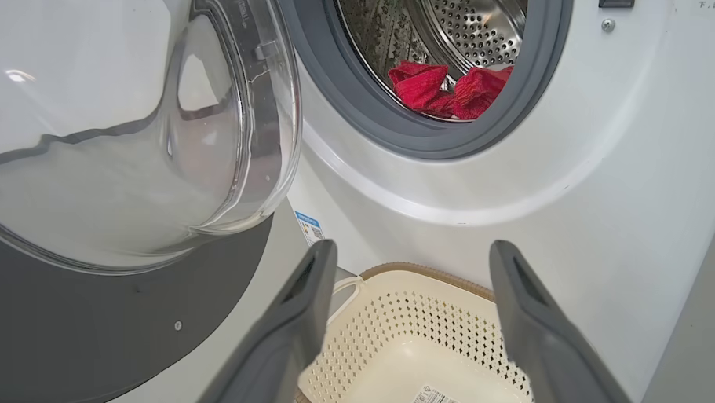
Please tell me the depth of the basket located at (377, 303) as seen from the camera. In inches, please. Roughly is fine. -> 22 in.
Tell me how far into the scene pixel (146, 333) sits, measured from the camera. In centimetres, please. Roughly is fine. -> 30 cm.
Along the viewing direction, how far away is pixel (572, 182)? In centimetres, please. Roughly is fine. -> 31 cm.
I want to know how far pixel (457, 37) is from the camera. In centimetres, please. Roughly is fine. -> 71 cm.
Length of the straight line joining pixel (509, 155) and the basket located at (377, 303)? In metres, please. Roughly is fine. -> 0.29 m.
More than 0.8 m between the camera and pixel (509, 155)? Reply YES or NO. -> NO.
